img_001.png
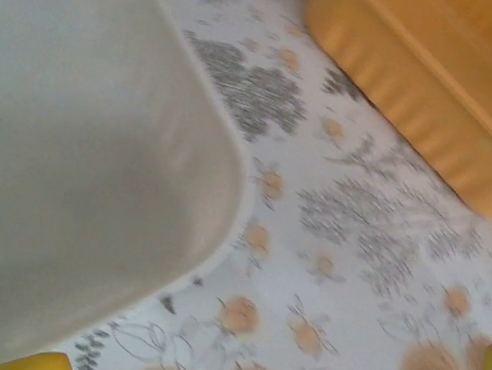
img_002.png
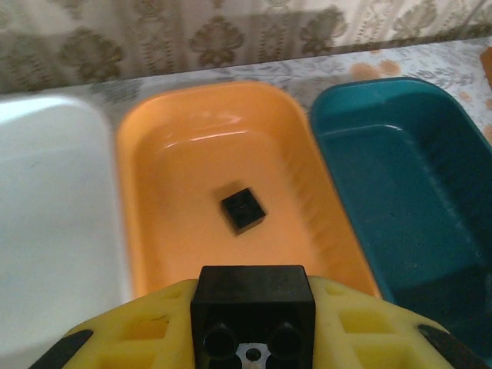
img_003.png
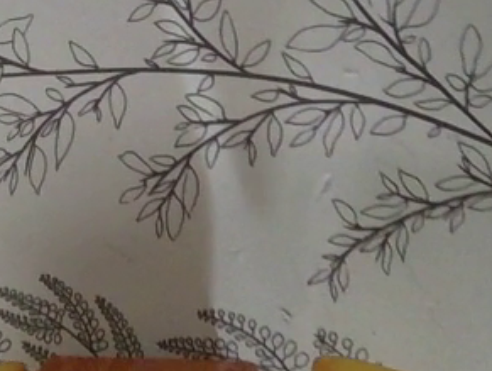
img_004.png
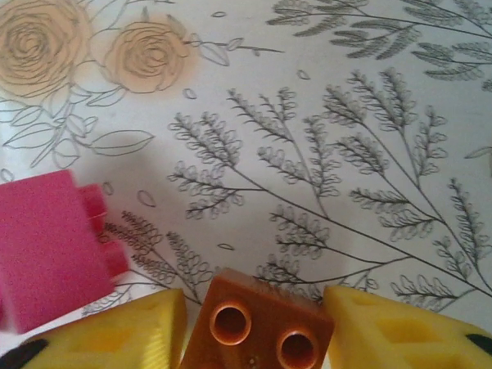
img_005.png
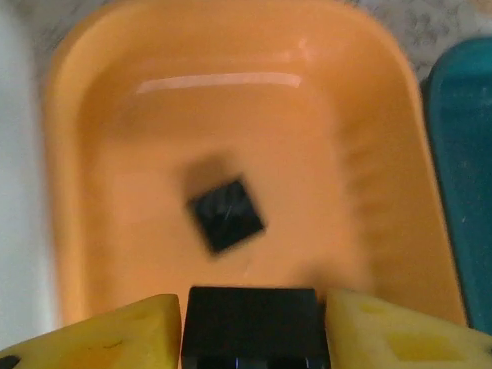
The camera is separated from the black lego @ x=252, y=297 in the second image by 70 millimeters.
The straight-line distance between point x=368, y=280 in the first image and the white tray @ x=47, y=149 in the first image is 188 millimeters.
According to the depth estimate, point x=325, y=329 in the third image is 106 millimeters from the camera.
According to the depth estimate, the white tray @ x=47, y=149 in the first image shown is 222 millimeters from the camera.
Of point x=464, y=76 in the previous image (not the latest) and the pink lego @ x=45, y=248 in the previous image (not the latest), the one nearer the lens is the pink lego @ x=45, y=248 in the previous image (not the latest).
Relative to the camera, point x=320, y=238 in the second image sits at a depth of 269 millimeters.
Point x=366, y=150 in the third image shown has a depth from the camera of 107 millimeters.
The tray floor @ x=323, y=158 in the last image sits 234 millimeters from the camera.
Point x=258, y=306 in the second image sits 68 millimeters from the camera.
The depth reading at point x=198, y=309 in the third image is 105 millimeters.
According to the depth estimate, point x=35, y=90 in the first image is 233 millimeters from the camera.
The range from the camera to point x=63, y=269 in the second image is 249 millimeters.
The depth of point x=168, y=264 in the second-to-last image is 98 millimeters.
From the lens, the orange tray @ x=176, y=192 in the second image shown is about 288 millimeters away.
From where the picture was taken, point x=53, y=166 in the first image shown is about 219 millimeters away.
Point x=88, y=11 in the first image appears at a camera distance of 262 millimeters.
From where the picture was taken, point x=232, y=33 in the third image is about 105 millimeters away.
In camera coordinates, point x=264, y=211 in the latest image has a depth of 220 millimeters.
